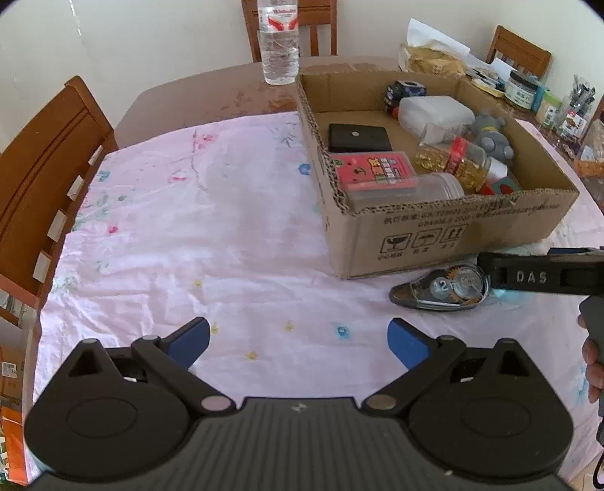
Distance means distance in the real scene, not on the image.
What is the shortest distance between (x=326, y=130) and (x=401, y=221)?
200 mm

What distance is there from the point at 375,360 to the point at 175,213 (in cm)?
22.0

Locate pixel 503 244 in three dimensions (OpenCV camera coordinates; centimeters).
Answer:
(18.3, -0.8, 20.3)

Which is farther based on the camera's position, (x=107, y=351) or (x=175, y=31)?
(x=175, y=31)

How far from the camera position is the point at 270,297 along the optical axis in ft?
0.668

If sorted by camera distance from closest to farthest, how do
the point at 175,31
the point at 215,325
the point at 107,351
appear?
the point at 107,351
the point at 215,325
the point at 175,31

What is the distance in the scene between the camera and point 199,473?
1.43 inches

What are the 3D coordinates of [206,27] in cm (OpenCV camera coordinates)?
(-37.7, -92.8, 82.7)

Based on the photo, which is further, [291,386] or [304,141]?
[304,141]

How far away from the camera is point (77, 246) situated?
0.792 feet

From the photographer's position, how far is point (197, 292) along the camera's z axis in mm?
207

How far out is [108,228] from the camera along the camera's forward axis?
0.253 m

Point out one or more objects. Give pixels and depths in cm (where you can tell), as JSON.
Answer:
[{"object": "cardboard box", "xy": [453, 230], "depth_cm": 17.4}, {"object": "black wallet", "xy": [359, 137], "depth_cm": 27.8}, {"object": "correction tape dispenser", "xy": [442, 291], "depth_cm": 19.0}, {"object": "pink card box", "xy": [374, 170], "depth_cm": 23.7}, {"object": "water bottle", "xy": [278, 42]}]

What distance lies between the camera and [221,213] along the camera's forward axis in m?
0.250

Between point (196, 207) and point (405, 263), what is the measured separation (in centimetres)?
19.5

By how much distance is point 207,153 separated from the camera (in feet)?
1.010

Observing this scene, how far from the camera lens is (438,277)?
19.7 cm

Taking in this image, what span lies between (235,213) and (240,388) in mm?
151
